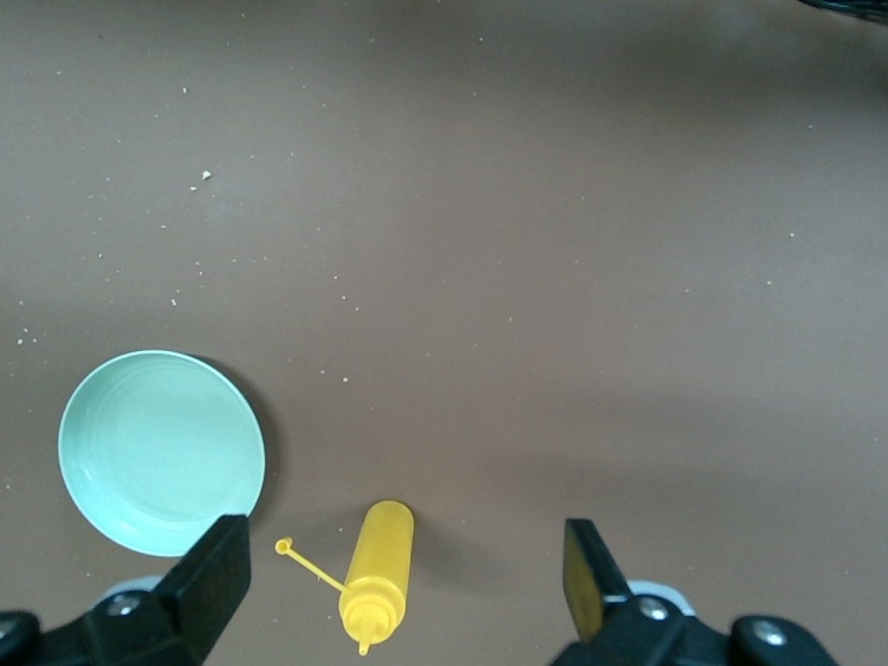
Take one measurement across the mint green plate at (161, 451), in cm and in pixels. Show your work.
Physical size: about 19.1 cm
Opposite edges: (73, 501), (243, 397)
Apparent size = sqrt((243 - 73)^2 + (501 - 397)^2) = 199 px
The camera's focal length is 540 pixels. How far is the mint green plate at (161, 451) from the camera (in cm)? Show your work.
Depth = focal length * physical size / apparent size = 540 * 19.1 / 199 = 51.8 cm
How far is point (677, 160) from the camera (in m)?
0.473
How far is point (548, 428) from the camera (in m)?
0.502
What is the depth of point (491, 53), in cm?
47.2
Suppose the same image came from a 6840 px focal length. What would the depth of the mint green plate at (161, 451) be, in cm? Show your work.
Depth = focal length * physical size / apparent size = 6840 * 19.1 / 199 = 656.5 cm
